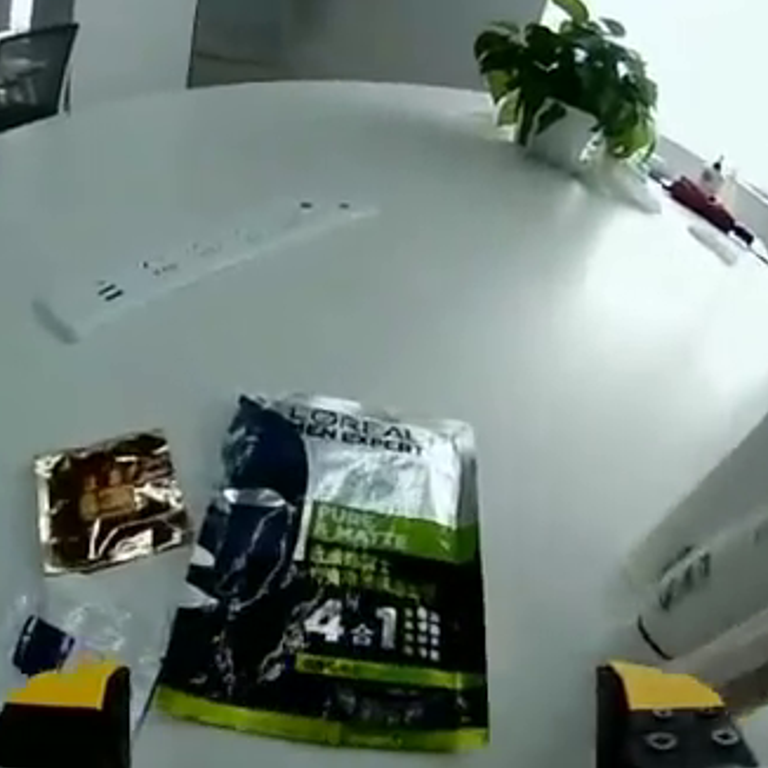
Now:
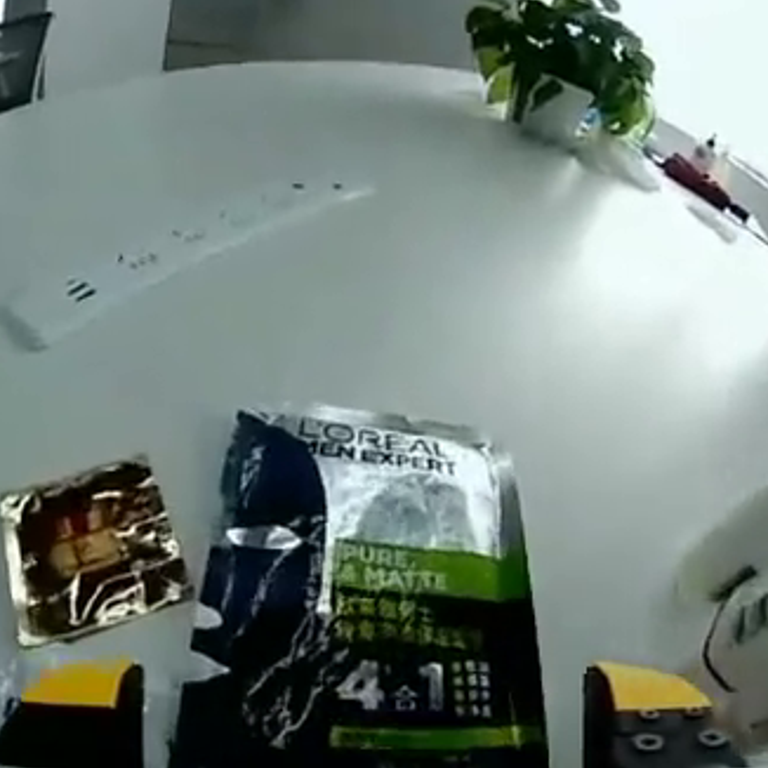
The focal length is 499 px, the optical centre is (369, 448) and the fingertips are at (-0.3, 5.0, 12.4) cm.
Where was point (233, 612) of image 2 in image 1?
[224, 555]
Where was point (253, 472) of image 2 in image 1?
[249, 446]
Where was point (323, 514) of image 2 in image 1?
[305, 482]
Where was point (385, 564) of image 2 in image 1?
[353, 524]
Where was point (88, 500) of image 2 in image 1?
[111, 462]
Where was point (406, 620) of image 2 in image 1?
[368, 571]
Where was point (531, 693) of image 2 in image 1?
[475, 644]
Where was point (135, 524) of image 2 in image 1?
[149, 481]
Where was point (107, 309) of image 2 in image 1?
[132, 309]
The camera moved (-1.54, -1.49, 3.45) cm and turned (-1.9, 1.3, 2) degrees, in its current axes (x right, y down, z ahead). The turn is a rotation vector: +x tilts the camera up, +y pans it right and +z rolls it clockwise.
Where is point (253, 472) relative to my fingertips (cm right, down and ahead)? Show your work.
Match in image 1: (249, 446)
Lens distortion: small
Corrected for the turn = (249, 446) rotated by (1.9, -1.3, -2) degrees = (237, 434)
Disparity in y = 434 − 472 = -38 px
Pixels from centre = 434 − 448 = -14 px
Depth = (focal length × move down − pixels from centre × move ahead) / disparity = (499 × (-1.49) − (-14) × 3.45) / (-38) = (-743.51 − (-48.3)) / (-38) = -695.21 / (-38) = 18.3 cm
Right of the camera = (x − centre x) × depth / focal length = (253 − 369) × 18.3 / 499 = -4.3 cm
Down from the camera = (y − centre y) × depth / focal length = (472 − 448) × 18.3 / 499 = 0.9 cm
Offset = (right, down, depth) − fingertips = (-4.3, 0.9, 18.3) − (-0.3, 5.0, 12.4) = (-4.0, -4.1, 5.9) cm
Is that point where the fingertips would close? no
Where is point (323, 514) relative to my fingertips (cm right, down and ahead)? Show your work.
Match in image 1: (305, 482)
Lens distortion: small
Corrected for the turn = (305, 482) rotated by (1.9, -1.3, -2) degrees = (295, 468)
Disparity in y = 468 − 514 = -46 px
Pixels from centre = 468 − 448 = 20 px
Depth = (focal length × move down − pixels from centre × move ahead) / disparity = (499 × (-1.49) − 20 × 3.45) / (-46) = (-743.51 − 69) / (-46) = -812.51 / (-46) = 17.7 cm
Right of the camera = (x − centre x) × depth / focal length = (323 − 369) × 17.7 / 499 = -1.6 cm
Down from the camera = (y − centre y) × depth / focal length = (514 − 448) × 17.7 / 499 = 2.3 cm
Offset = (right, down, depth) − fingertips = (-1.6, 2.3, 17.7) − (-0.3, 5.0, 12.4) = (-1.3, -2.7, 5.3) cm
Is that point where the fingertips would close? no
